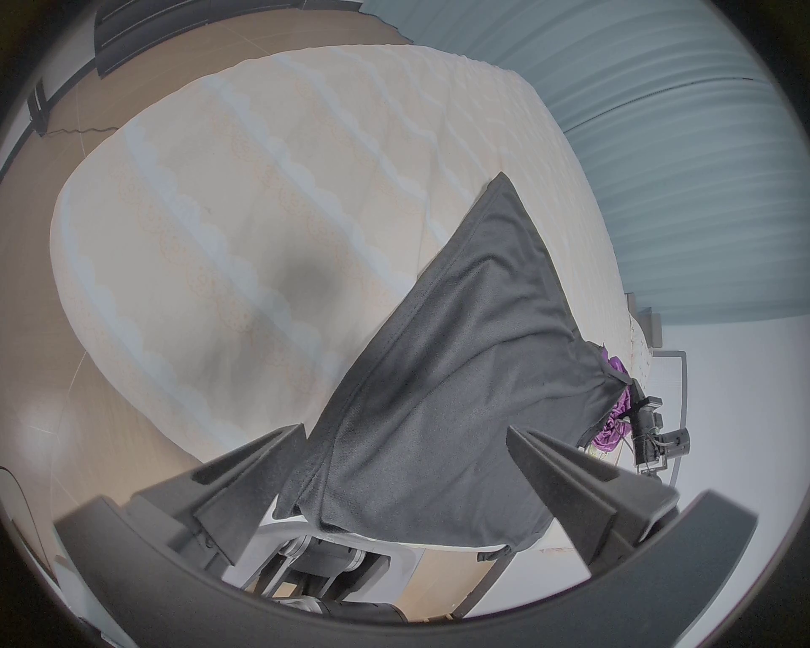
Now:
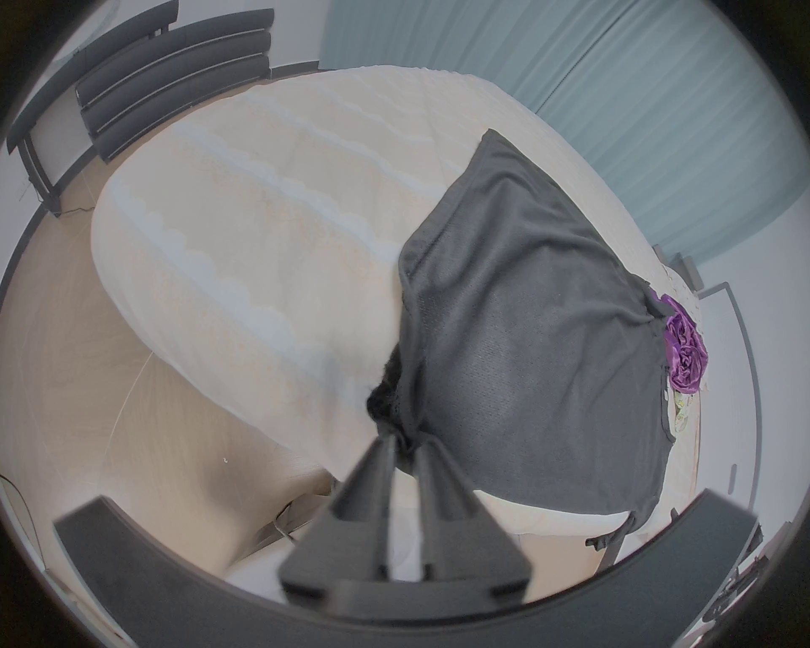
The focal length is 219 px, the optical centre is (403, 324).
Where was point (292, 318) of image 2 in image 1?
[246, 429]
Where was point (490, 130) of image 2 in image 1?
[501, 176]
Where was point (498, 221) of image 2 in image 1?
[455, 324]
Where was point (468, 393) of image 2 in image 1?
[374, 482]
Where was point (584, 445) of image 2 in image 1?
[465, 507]
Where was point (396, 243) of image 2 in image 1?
[343, 357]
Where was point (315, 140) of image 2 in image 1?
[282, 188]
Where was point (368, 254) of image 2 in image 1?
[313, 371]
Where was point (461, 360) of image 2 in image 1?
[374, 462]
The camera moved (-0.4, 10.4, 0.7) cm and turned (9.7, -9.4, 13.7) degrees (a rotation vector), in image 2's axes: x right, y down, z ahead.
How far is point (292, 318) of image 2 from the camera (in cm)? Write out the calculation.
In image 1: (246, 429)
Lens distortion: too large to triangulate
Estimated depth: about 10.0 cm
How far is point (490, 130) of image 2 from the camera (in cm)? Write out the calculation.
In image 1: (501, 176)
Lens distortion: too large to triangulate
Estimated depth: about 24.8 cm
